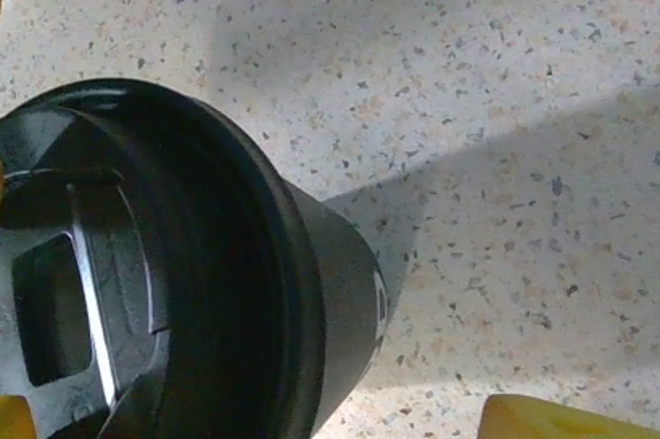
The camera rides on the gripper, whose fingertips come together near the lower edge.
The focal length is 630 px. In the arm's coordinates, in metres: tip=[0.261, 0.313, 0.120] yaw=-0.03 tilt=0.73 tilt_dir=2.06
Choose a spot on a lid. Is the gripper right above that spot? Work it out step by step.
Lid: pixel (70, 317)
Spot straight below the gripper: (256, 428)
Error right in the image ≈ -0.025 m
Error up in the image ≈ 0.016 m
Image right, in the arm's axes = (cos(yaw), sin(yaw)) = (cos(-0.03), sin(-0.03)) = (1.000, -0.030)
Image up, in the arm's axes = (-sin(yaw), cos(yaw)) = (0.030, 1.000)
Move = error right * image right + error up * image up = -0.025 * (1.000, -0.030) + 0.016 * (0.030, 1.000) = (-0.025, 0.017) m
Target = tip + move = (0.261, 0.313) + (-0.025, 0.017) = (0.236, 0.330) m
Distance to move = sqrt((-0.025)^2 + 0.017^2) = 0.030 m
Lined up (within 0.02 m)? 0.030 >= 0.02, so no
